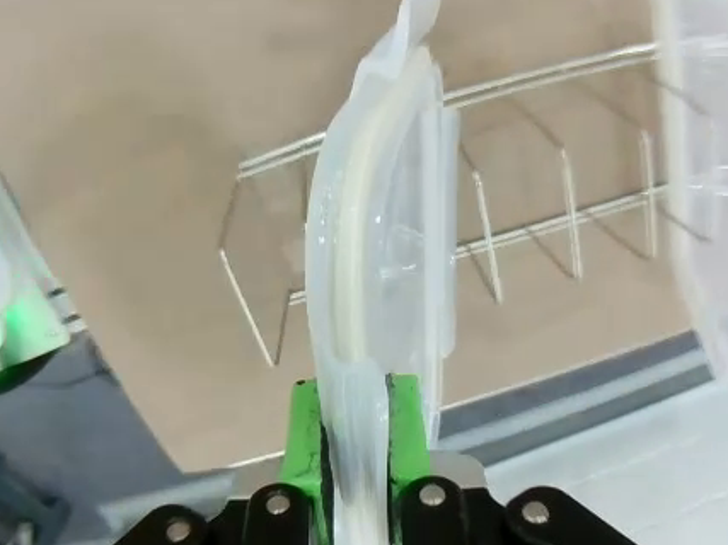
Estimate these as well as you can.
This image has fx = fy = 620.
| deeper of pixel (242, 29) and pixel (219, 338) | pixel (219, 338) |
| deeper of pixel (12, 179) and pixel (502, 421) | pixel (502, 421) |
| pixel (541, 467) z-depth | 1.51 meters |
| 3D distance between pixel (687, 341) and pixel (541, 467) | 0.53 meters |
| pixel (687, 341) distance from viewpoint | 1.53 meters |
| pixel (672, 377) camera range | 1.55 meters |
